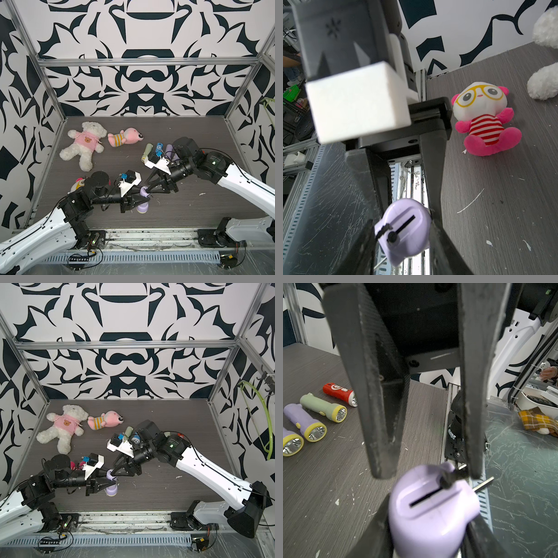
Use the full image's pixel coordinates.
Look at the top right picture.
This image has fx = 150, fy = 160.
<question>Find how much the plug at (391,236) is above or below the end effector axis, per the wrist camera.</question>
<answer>0.5 inches down</answer>
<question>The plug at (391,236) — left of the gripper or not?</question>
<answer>Yes</answer>
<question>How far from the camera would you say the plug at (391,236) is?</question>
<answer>4.0 inches</answer>
